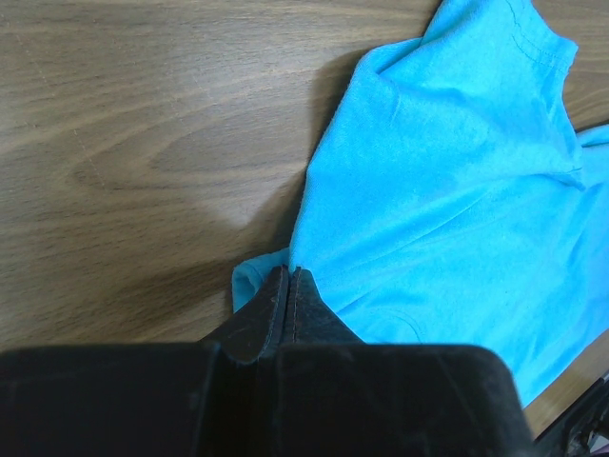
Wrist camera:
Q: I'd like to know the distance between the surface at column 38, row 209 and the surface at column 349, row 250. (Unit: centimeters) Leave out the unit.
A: 11.8
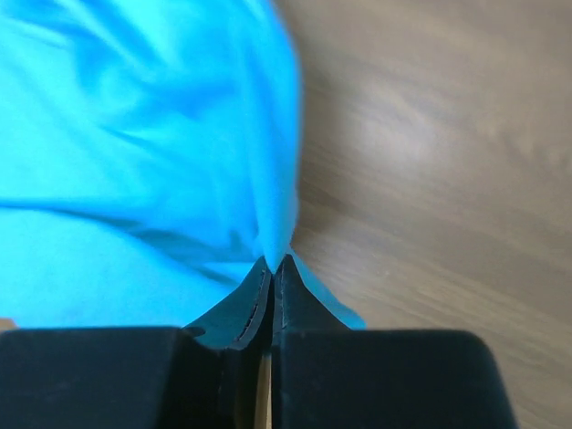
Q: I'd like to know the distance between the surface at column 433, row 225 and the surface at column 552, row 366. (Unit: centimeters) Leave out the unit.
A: 12.5
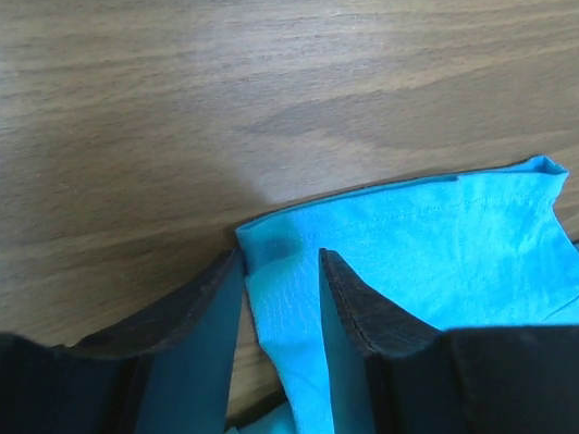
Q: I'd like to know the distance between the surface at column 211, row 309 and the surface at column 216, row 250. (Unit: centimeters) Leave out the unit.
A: 5.0
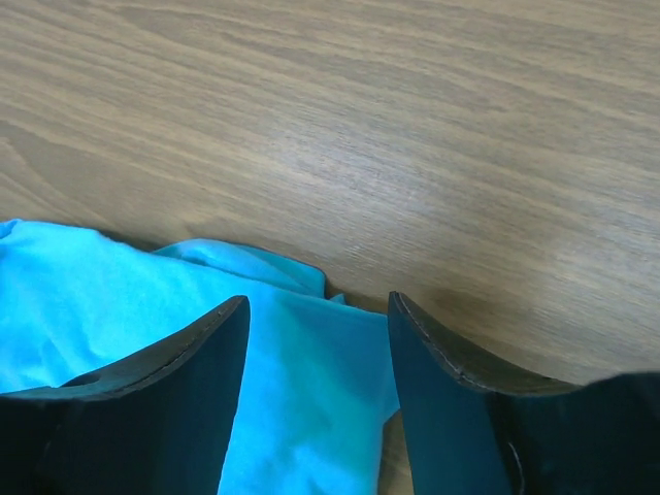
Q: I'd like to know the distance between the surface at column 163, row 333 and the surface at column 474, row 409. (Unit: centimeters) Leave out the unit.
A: 15.4
